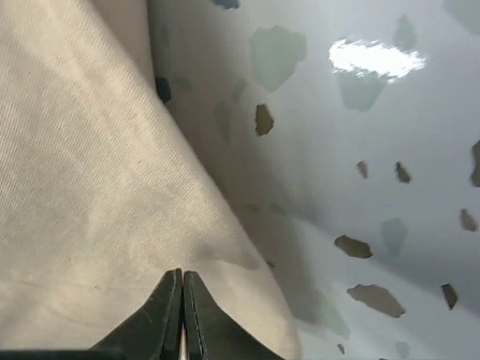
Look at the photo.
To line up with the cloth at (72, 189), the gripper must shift left.
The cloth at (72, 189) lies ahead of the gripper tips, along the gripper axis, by 3.0 centimeters.
